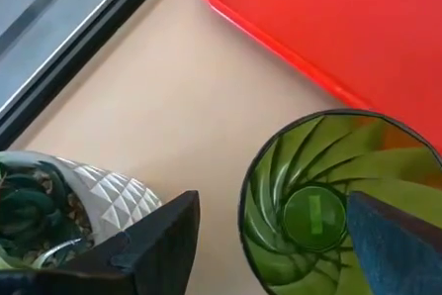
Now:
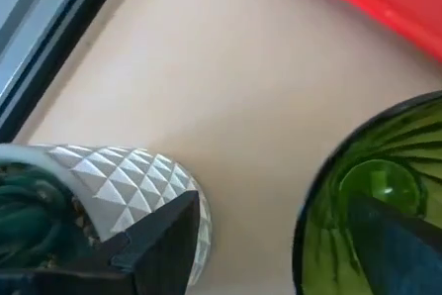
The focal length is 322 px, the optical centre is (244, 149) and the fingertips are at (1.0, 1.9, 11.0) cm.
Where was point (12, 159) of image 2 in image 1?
[27, 158]
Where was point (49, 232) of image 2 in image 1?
[47, 218]
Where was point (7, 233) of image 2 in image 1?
[24, 208]
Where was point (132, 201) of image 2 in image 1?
[116, 202]
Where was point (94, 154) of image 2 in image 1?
[86, 166]
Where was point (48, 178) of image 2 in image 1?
[54, 175]
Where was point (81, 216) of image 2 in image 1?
[73, 210]
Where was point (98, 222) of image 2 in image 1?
[91, 212]
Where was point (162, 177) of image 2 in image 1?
[137, 192]
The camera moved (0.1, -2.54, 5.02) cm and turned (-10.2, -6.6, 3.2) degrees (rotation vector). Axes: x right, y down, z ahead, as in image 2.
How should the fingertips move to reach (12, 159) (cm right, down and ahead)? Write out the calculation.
In image 1: (27, 158)
Lens distortion: small
With the camera's turn undone = (27, 158) rotated by (10.2, 6.6, -3.2) degrees = (75, 112)
Disparity in x = 75 - 12 = 63 px
Pixels from centre = 75 - 244 = -169 px
Depth = (focal length × move right - pixels from centre × move ahead) / disparity = (322 × 0.1 - (-169) × 5.02) / 63 = (32.2 - (-848.38)) / 63 = 880.58 / 63 = 14.0 cm
Right of the camera ≈ -10.3 cm
Down from the camera ≈ 0.5 cm
Offset = (right, down, depth) - fingertips = (-10.3, 0.5, 14.0) - (1.0, 1.9, 11.0) = (-11.3, -1.4, 3.0) cm
Is that point where the fingertips would close? no
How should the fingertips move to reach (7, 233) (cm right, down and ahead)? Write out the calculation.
In image 1: (24, 208)
Lens distortion: small
With the camera's turn undone = (24, 208) rotated by (10.2, 6.6, -3.2) degrees = (80, 158)
Disparity in y = 158 - 233 = -75 px
Pixels from centre = 158 - 149 = 9 px
Depth = (focal length × move down - pixels from centre × move ahead) / disparity = (322 × (-2.54) - 9 × 5.02) / (-75) = (-817.88 - 45.18) / (-75) = -863.06 / (-75) = 11.5 cm
Right of the camera = (x - centre x) × depth / focal length = (7 - 244) × 11.5 / 322 = -8.5 cm
Down from the camera = (y - centre y) × depth / focal length = (233 - 149) × 11.5 / 322 = 3.0 cm
Offset = (right, down, depth) - fingertips = (-8.5, 3.0, 11.5) - (1.0, 1.9, 11.0) = (-9.5, 1.1, 0.5) cm
Is that point where the fingertips would close? no
